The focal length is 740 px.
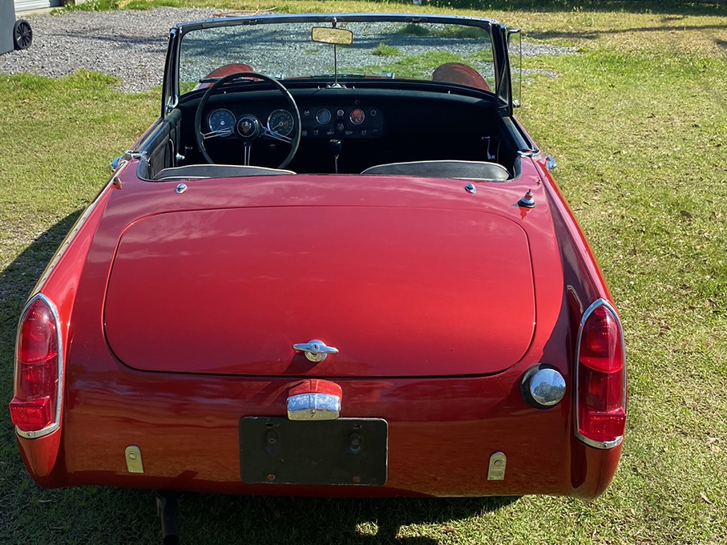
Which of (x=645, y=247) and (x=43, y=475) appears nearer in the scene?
(x=43, y=475)

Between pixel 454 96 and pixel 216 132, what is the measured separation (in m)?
1.21

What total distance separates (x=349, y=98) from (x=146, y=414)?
7.48 feet

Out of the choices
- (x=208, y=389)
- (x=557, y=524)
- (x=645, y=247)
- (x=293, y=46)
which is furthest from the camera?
(x=645, y=247)

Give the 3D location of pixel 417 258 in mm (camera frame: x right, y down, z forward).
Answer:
(156, -41, 2199)

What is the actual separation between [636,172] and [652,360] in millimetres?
3036

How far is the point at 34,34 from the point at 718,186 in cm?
1023

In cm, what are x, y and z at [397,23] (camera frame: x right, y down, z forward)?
(16, -118, 355)

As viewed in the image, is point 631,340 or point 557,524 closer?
point 557,524

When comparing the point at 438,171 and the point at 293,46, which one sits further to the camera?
the point at 293,46

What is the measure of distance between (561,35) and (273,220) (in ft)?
39.3

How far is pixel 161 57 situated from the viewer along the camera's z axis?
1057cm

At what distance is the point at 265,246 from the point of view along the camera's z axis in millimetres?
2226

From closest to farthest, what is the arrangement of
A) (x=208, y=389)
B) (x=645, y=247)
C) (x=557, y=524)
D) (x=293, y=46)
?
(x=208, y=389) < (x=557, y=524) < (x=293, y=46) < (x=645, y=247)

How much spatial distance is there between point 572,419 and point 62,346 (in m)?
1.38

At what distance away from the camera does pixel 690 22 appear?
48.4 ft

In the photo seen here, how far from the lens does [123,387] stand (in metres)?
1.93

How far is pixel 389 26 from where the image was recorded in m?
3.72

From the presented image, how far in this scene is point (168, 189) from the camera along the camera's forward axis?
2604mm

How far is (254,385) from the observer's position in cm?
193

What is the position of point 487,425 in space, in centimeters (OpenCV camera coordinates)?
(32, 40, 198)

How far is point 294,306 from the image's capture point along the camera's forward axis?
6.66ft

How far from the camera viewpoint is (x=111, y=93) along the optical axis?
851 centimetres
